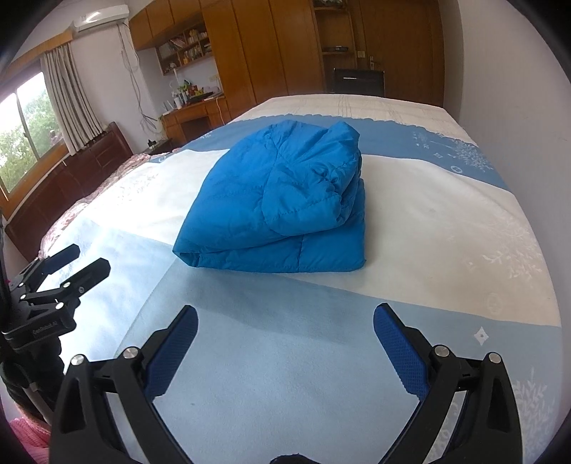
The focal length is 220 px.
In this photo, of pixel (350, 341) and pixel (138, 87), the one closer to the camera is pixel (350, 341).
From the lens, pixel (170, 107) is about 217 cm away.
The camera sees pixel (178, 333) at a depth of 9 cm.
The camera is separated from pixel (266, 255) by 26 cm.
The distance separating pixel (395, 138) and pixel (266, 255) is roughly 49 cm.
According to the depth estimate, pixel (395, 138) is 49 cm from the camera.
